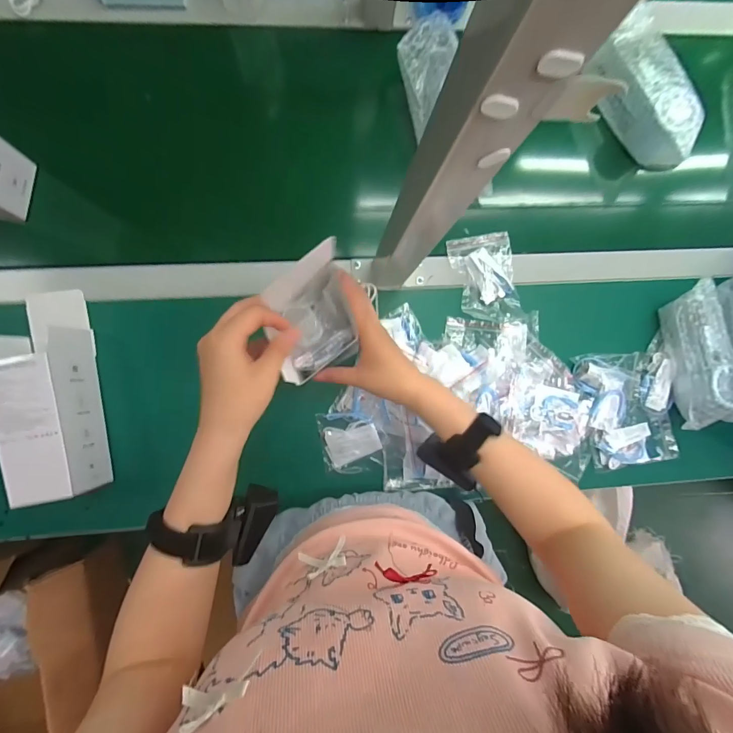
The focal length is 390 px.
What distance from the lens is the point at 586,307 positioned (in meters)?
0.690

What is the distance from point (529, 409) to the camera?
50.8cm

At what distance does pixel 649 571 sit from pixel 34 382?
596 millimetres

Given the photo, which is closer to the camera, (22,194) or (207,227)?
(22,194)

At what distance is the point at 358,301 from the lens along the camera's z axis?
13.72 inches

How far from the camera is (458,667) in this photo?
17.6cm

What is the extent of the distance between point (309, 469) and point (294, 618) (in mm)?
297

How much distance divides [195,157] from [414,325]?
26.26 inches

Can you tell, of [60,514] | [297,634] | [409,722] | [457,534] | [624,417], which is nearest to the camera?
[409,722]

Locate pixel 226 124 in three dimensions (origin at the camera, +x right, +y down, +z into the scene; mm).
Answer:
(-295, -505, 830)

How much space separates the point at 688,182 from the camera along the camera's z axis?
73.5 centimetres

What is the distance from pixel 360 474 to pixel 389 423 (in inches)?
3.22

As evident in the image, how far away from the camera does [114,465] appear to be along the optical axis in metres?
0.495

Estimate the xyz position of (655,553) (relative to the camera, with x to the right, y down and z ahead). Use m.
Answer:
(0.763, 0.498, 1.010)

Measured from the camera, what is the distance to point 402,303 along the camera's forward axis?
20.99 inches

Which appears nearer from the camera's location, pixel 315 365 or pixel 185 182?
pixel 315 365

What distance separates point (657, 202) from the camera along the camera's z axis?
80.6cm

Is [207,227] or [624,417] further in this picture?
[207,227]

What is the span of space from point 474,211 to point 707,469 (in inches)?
22.23

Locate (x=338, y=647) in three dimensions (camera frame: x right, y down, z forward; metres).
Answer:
(-0.015, 0.145, 0.192)

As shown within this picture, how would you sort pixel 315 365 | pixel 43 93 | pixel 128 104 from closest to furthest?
1. pixel 315 365
2. pixel 43 93
3. pixel 128 104

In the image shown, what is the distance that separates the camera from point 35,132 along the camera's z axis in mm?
693

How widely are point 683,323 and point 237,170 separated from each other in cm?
88.7
